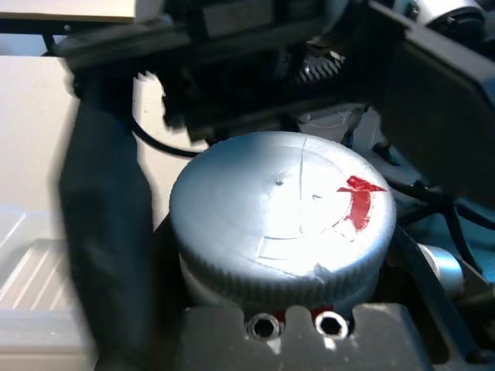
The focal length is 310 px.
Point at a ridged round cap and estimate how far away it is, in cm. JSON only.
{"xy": [282, 216], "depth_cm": 8.1}
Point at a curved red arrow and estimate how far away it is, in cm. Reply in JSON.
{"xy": [360, 188], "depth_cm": 8.7}
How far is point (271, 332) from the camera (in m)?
0.07
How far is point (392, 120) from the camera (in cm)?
9.9
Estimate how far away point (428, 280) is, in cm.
7.8
